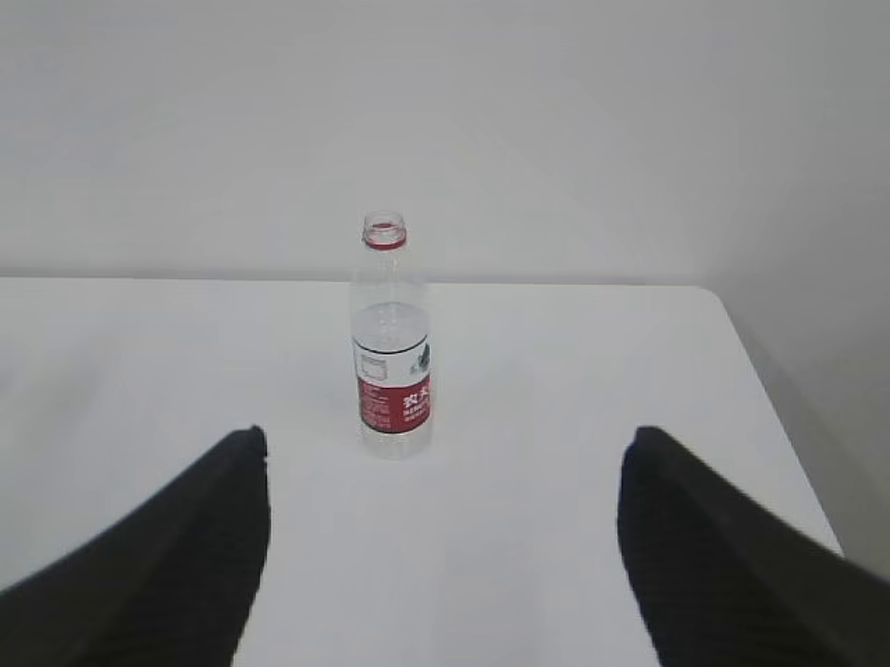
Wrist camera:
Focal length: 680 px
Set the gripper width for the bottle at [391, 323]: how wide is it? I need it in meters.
approximately 0.058 m

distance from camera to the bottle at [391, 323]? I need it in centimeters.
approximately 51.1 cm

